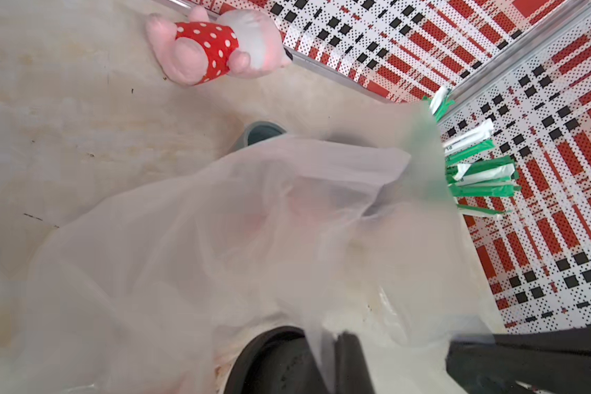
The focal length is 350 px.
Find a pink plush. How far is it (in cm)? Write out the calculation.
Position in the image: (204, 49)
Endpoints: (153, 50), (280, 35)
Size in pixels = √((280 - 153)² + (50 - 35)²) = 128 px
Actual size ≈ 16.6 cm
Distance = focal length · actual size / size in pixels = 350 · 16.6 / 128 = 45.4 cm
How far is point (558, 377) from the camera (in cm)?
14.5
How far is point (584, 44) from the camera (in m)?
0.718
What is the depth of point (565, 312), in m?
0.662
